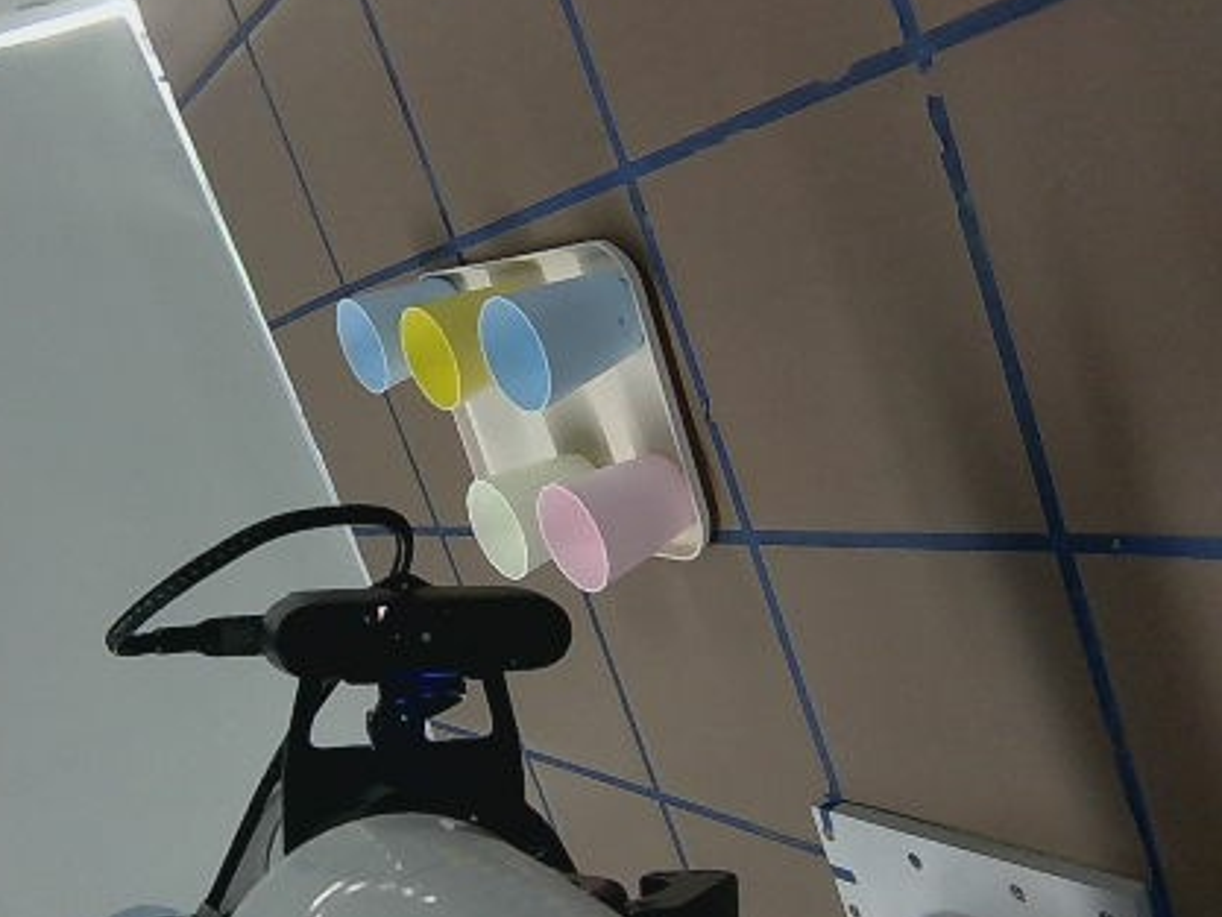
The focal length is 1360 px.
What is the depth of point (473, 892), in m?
0.246
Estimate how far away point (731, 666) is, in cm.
94.4
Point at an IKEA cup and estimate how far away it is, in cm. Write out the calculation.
Position in the image: (605, 520)
Edges: (549, 546), (694, 499)
Apparent size = √((694 - 549)² + (546 - 499)²) = 152 px
Real size ≈ 9.9 cm
Depth = focal length · real size / apparent size = 1360 · 9.9 / 152 = 88.6 cm
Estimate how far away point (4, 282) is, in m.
1.620
